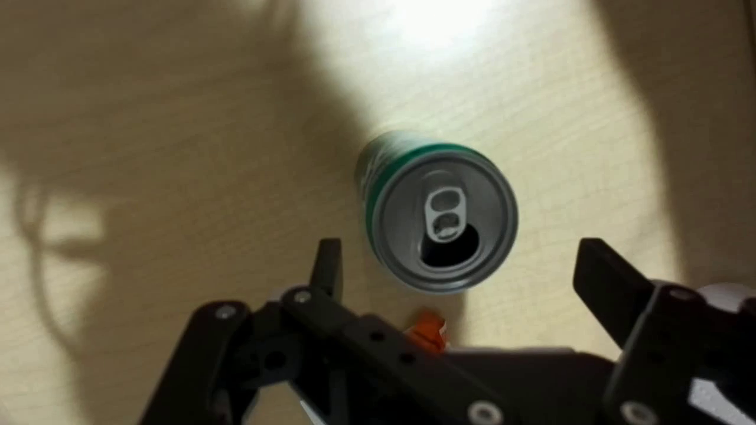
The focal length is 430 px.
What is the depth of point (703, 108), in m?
0.264
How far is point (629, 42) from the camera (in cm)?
25.0
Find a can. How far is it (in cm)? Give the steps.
Location: (437, 195)
Edge pixels: (413, 287), (450, 143)
Size in the image = √((450 - 413)² + (287 - 143)²) = 149 px
Physical size ≈ 5.5 cm
Depth = focal length · physical size / size in the image = 430 · 5.5 / 149 = 15.9 cm
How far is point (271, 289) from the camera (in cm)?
26.0
